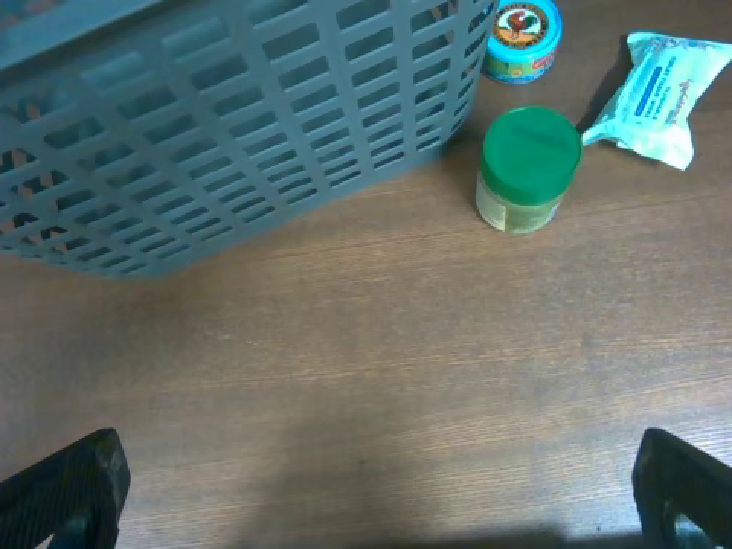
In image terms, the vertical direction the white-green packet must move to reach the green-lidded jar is down.
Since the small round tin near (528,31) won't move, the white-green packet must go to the left in the image to meet it.
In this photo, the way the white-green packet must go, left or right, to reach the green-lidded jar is left.
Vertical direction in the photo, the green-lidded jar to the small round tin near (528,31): up.
